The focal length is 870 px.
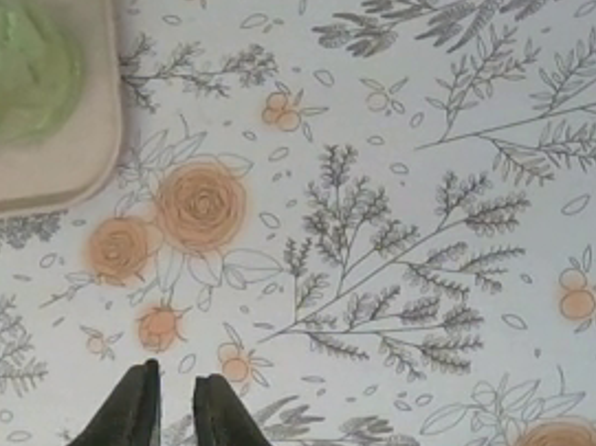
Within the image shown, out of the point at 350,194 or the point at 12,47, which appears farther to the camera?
the point at 350,194

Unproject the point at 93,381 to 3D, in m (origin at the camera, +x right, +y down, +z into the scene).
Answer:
(-0.091, 0.071, 0.375)

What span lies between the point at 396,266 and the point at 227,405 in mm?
244

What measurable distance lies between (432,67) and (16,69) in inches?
6.50

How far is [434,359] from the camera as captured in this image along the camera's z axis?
359 millimetres

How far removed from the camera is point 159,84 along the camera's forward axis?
37.6 cm

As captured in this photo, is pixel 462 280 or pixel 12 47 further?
pixel 462 280

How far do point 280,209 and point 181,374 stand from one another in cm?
8.3

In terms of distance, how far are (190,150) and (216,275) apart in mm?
55

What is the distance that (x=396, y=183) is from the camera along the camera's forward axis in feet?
1.19

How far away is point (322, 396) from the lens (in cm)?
36.3

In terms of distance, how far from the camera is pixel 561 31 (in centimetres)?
35.8

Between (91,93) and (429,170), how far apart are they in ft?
0.48

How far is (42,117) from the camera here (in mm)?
347

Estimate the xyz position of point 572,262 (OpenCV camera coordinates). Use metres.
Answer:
(0.107, 0.016, 0.354)

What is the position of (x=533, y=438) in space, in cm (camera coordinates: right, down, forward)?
(9.3, 8.6, 35.3)

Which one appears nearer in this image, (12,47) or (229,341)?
(12,47)

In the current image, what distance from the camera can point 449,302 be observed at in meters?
0.36

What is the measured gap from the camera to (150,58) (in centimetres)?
37.8

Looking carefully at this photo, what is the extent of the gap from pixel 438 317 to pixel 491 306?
0.82 inches

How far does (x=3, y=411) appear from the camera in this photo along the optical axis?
0.38m
